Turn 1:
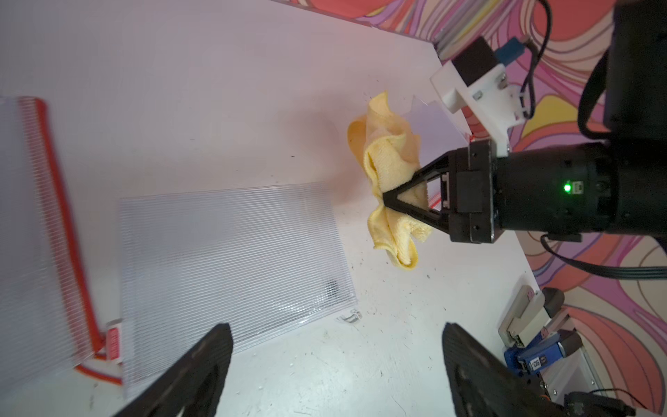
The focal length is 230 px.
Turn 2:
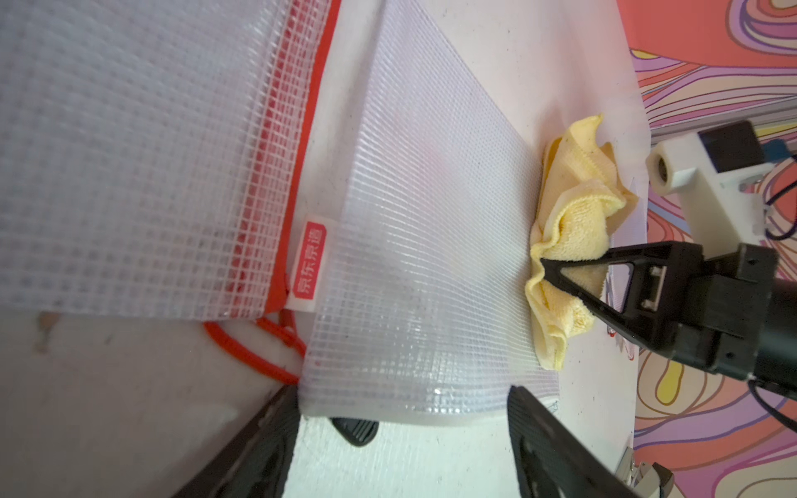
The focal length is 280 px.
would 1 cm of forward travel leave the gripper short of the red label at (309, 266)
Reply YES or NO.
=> YES
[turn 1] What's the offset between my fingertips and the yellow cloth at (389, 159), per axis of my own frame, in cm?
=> 5.1 cm to the right, 2.8 cm up and 14.4 cm forward in the hand's frame.
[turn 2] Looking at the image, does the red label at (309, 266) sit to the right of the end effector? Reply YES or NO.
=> NO
